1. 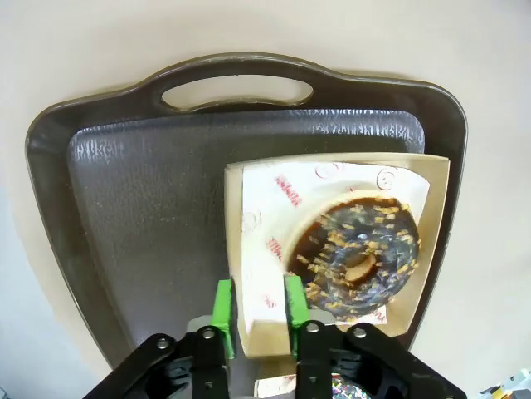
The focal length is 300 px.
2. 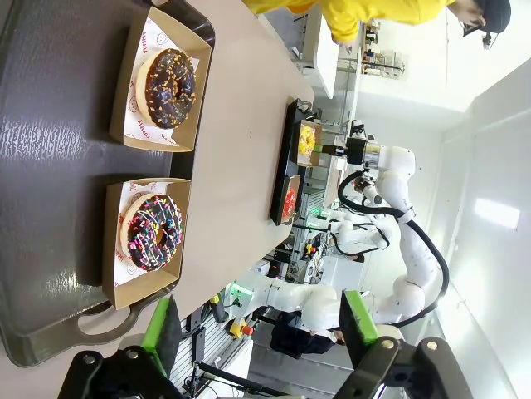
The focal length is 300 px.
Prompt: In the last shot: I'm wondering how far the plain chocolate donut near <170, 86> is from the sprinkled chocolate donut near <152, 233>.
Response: They're about 0.163 m apart.

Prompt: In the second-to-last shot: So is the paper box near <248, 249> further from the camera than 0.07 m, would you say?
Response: yep

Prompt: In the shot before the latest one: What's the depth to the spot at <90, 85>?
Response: It's about 0.163 m away.

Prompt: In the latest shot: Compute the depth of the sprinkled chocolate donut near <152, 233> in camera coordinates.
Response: Around 0.323 m.

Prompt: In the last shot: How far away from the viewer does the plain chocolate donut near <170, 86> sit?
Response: 0.293 m from the camera.

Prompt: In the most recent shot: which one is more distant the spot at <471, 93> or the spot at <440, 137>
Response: The spot at <440, 137> is further away.

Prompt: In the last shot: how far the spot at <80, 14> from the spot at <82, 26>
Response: My estimate is 0.013 m.

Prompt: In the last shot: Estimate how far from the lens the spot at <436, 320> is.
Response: 3.107 m or so.

